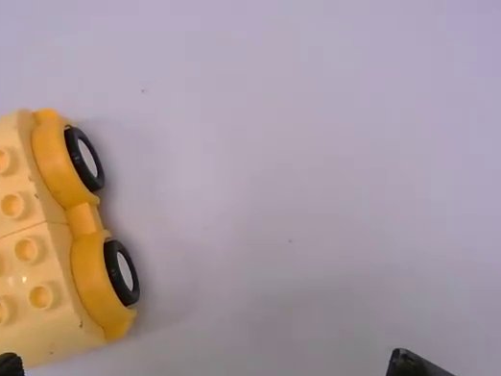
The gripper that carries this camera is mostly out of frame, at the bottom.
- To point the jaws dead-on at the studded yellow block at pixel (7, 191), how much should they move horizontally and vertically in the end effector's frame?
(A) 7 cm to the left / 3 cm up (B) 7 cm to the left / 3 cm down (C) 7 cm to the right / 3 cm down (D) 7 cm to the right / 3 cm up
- (A) 7 cm to the left / 3 cm up
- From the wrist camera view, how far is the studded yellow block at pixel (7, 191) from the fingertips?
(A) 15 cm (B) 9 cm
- (B) 9 cm
